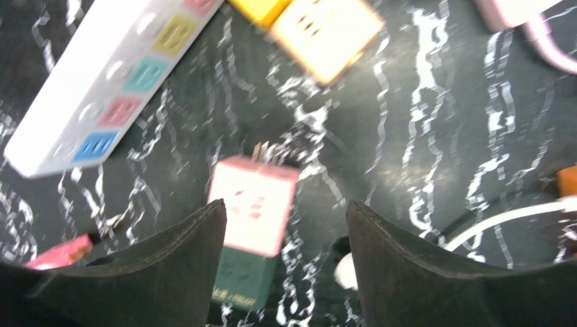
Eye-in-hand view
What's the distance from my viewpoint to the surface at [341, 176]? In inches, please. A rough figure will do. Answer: 11 inches
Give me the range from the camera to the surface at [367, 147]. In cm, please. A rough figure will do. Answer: 28 centimeters
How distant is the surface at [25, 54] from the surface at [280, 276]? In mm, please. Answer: 341 millimeters
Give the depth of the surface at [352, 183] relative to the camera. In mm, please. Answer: 287 millimeters
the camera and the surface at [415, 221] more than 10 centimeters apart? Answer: yes
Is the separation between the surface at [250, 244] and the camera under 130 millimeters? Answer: no
